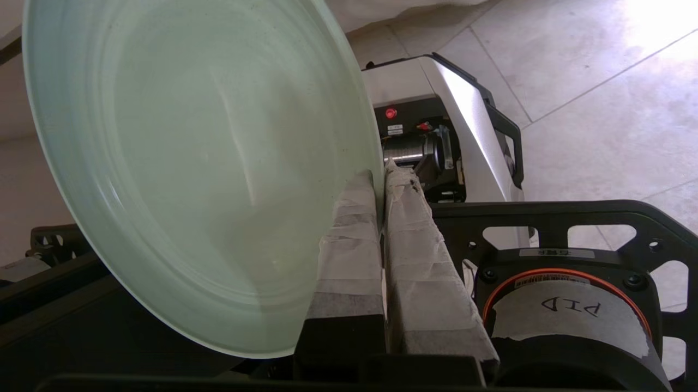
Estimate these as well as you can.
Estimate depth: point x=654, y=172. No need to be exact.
Roughly 94 cm.

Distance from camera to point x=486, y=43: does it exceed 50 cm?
Yes.

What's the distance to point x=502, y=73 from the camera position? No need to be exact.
Roughly 100 cm.

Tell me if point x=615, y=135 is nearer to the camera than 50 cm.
No.

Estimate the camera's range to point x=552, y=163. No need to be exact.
Roughly 103 cm.

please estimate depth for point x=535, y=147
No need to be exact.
Roughly 103 cm.

